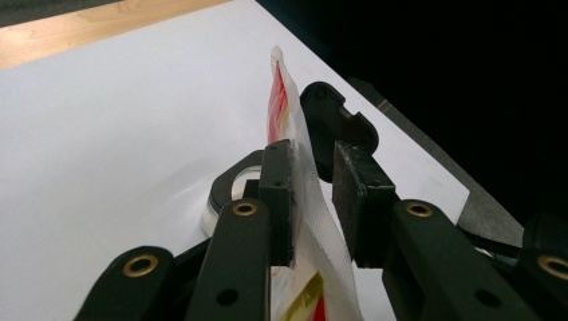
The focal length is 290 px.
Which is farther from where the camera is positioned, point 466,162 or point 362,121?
point 466,162

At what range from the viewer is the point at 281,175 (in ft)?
0.277

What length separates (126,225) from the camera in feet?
0.886

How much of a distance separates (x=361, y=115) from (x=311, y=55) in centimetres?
30.9

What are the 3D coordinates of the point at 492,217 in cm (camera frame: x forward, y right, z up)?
(141.5, 102.1, -27.8)

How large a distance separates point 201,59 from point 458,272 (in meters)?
0.408

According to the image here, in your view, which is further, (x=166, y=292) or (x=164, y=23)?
(x=164, y=23)

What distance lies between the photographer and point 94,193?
10.75 inches

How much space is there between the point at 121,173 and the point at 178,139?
70mm

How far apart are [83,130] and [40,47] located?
14.5 cm

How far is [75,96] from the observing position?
312 mm

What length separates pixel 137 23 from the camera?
420mm

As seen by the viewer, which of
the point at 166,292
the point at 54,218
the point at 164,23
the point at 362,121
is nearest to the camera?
the point at 166,292

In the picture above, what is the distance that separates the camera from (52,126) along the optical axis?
0.289 meters

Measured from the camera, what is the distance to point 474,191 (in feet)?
4.777

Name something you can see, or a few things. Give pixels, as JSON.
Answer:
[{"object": "packet", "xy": [304, 166]}]

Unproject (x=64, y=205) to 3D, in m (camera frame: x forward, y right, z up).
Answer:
(0.260, -0.198, -0.040)

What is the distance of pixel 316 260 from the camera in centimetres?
8.5
